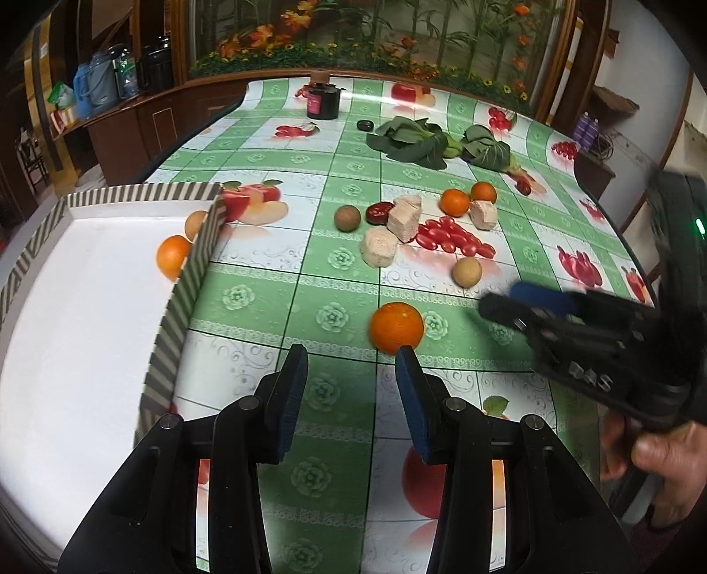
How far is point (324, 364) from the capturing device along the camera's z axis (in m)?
0.157

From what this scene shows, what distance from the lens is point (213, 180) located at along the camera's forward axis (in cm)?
26.4

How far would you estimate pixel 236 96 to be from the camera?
945 mm

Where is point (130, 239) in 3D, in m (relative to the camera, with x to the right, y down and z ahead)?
(-0.204, -0.045, 0.189)

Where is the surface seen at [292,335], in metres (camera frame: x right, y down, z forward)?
(-0.036, 0.029, 0.166)

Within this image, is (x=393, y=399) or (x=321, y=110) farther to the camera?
(x=321, y=110)

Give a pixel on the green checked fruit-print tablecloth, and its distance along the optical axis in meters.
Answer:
(283, 291), 0.186 meters

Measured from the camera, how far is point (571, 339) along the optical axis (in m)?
0.092

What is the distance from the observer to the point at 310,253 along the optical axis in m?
0.210

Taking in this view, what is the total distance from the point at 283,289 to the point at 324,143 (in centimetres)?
25.3

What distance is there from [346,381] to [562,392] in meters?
0.169

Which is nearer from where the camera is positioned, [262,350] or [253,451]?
[253,451]

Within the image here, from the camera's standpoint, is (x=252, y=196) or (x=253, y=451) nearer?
(x=253, y=451)

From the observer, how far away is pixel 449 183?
305 mm

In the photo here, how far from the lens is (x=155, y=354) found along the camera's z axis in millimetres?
109

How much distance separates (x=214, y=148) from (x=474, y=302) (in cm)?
38.3

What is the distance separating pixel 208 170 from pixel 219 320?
0.718 feet

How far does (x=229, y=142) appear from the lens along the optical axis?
0.330 metres

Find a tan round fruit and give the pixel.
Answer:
[195,223]
